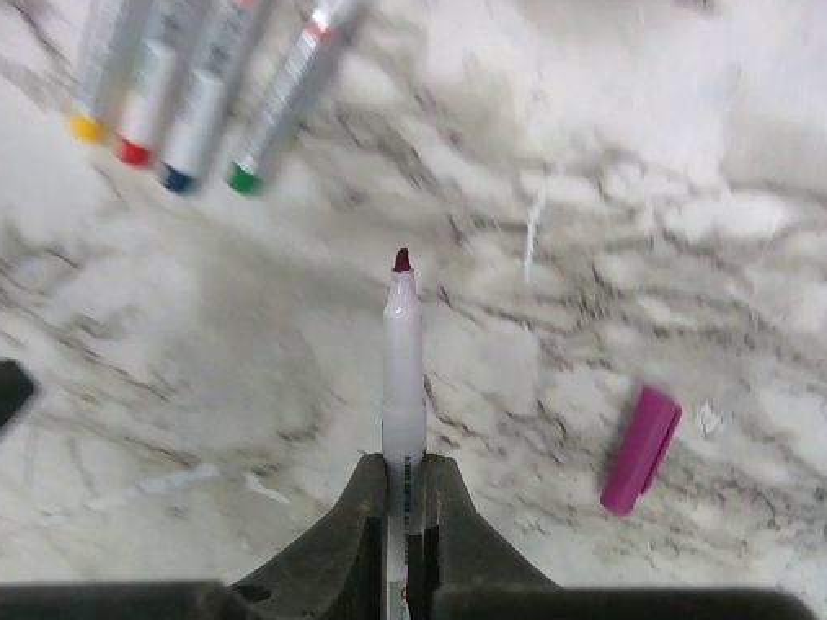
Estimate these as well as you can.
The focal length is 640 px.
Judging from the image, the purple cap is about 4.2 centimeters long.
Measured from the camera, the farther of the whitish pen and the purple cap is the purple cap.
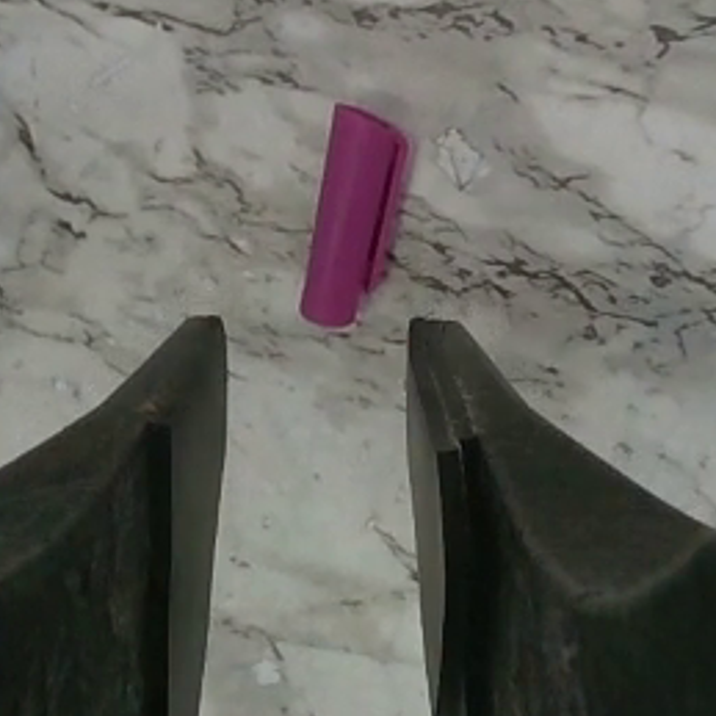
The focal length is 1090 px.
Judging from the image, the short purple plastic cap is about 4.1 centimeters long.
